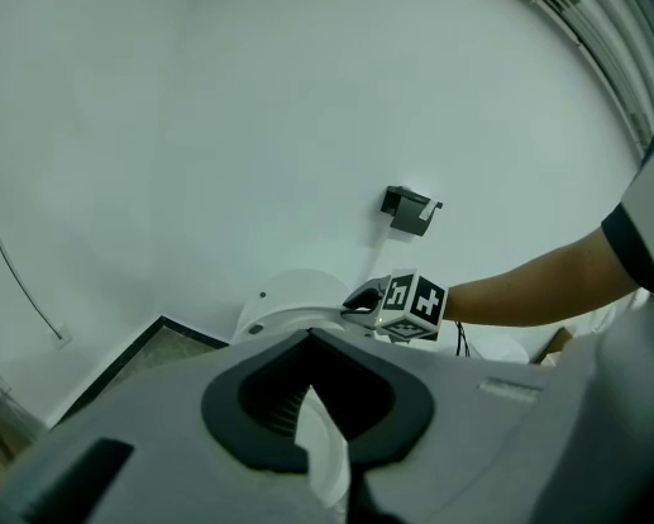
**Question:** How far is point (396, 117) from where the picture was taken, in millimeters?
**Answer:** Point (396, 117) sits about 533 mm away.

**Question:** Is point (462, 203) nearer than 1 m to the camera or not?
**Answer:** yes

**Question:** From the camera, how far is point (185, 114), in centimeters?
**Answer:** Maybe 48.8 cm.

